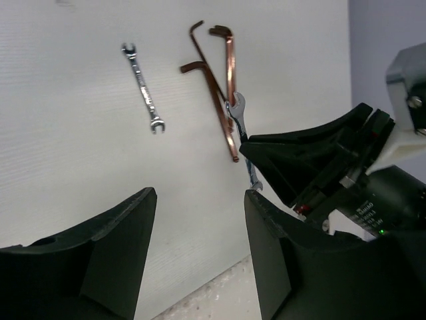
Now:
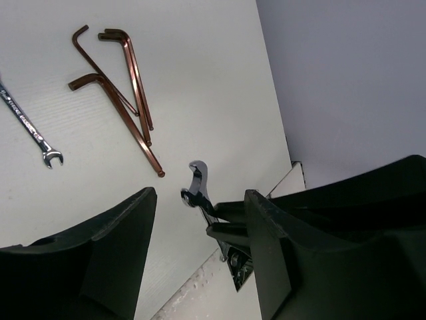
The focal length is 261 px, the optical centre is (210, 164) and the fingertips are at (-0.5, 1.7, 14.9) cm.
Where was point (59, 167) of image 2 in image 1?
[161, 134]
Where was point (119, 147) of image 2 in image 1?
[207, 128]
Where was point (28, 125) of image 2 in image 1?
[147, 95]
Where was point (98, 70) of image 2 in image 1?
[204, 59]
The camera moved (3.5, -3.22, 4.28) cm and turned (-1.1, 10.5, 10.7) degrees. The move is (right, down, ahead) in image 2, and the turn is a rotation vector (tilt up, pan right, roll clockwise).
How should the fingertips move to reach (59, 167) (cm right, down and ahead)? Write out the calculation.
Same point in image 1: (161, 134)
Lens distortion: small
Corrected for the turn = (161, 134) rotated by (1.1, -10.5, -10.7) degrees = (104, 142)
Parallax in x = 104 - 59 = 45 px
Pixels from centre = 104 - 210 = -106 px
Depth = (focal length * move right - pixels from centre * move ahead) / parallax = (261 * 3.5 - (-106) * 4.28) / 45 = (913.5 - (-453.68)) / 45 = 1367.18 / 45 = 30.4 cm
Right of the camera ~ -17.8 cm
Down from the camera ~ 0.3 cm
Offset = (right, down, depth) - fingertips = (-17.8, 0.3, 30.4) - (-0.5, 1.7, 14.9) = (-17.3, -1.4, 15.5) cm
Is that point where the fingertips would close? no
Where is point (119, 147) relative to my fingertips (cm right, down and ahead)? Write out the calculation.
Same point in image 1: (207, 128)
Lens distortion: small
Corrected for the turn = (207, 128) rotated by (1.1, -10.5, -10.7) degrees = (151, 128)
Parallax in x = 151 - 119 = 32 px
Pixels from centre = 151 - 210 = -59 px
Depth = (focal length * move right - pixels from centre * move ahead) / parallax = (261 * 3.5 - (-59) * 4.28) / 32 = (913.5 - (-252.52)) / 32 = 1166.02 / 32 = 36.4 cm
Right of the camera = (x - centre x) * depth / focal length = (119 - 210) * 36.4 / 261 = -12.7 cm
Down from the camera = (y - centre y) * depth / focal length = (147 - 164) * 36.4 / 261 = -2.4 cm
Offset = (right, down, depth) - fingertips = (-12.7, -2.4, 36.4) - (-0.5, 1.7, 14.9) = (-12.2, -4.1, 21.5) cm
Is that point where the fingertips would close? no
